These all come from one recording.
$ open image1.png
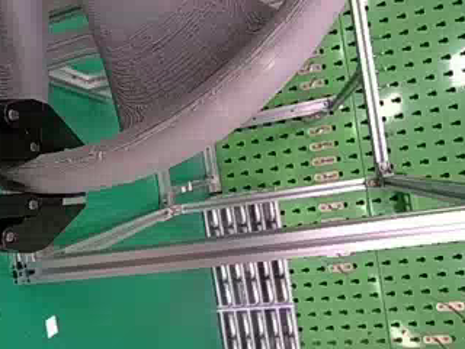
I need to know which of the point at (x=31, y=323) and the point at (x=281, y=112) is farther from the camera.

point at (x=281, y=112)

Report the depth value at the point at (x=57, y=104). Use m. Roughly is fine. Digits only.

0.39

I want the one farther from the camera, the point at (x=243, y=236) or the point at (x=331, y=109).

point at (x=331, y=109)

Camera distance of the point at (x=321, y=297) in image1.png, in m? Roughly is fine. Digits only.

1.05

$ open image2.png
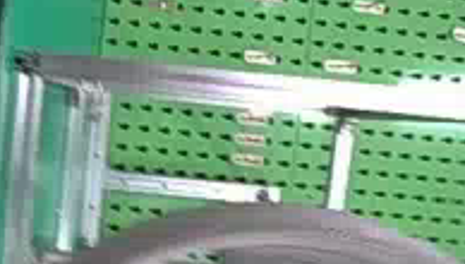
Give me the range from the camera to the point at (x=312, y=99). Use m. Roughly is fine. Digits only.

0.46

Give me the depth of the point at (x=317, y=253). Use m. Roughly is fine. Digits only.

0.23

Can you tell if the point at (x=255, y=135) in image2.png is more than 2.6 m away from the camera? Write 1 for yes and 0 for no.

0

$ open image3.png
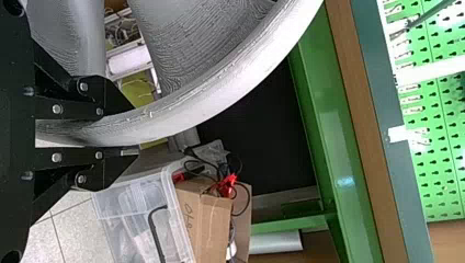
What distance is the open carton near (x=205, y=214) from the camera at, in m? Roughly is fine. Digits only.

0.72

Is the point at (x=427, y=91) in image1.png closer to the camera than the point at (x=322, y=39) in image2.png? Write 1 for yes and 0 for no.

1

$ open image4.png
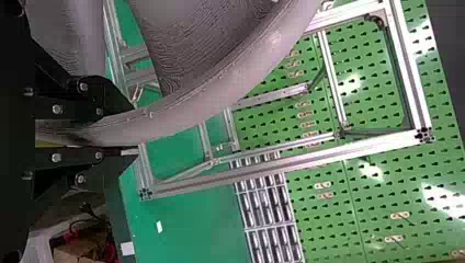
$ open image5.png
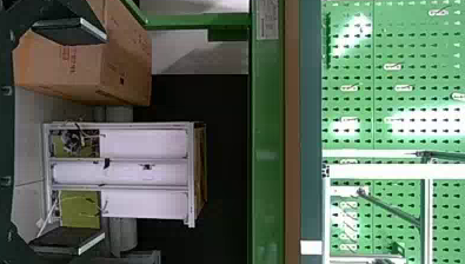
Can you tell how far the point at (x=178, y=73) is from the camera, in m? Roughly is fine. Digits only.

1.37

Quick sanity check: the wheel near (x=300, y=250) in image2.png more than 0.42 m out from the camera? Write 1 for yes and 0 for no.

0

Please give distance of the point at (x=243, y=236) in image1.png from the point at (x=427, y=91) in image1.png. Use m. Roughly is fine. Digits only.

0.99

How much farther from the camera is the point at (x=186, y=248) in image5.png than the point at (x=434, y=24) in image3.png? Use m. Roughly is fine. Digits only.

0.26

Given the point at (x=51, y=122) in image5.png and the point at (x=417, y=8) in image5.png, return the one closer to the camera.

point at (x=51, y=122) in image5.png

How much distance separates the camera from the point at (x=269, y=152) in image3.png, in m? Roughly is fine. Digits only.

1.25

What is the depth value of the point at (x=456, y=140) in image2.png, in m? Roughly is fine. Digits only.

1.40

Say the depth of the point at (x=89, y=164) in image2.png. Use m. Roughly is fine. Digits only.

1.19

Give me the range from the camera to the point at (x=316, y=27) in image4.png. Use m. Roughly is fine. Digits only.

0.33

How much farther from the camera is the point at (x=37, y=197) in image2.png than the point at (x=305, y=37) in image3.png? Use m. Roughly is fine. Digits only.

0.19

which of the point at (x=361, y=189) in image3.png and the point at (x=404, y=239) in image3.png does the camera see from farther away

point at (x=361, y=189) in image3.png

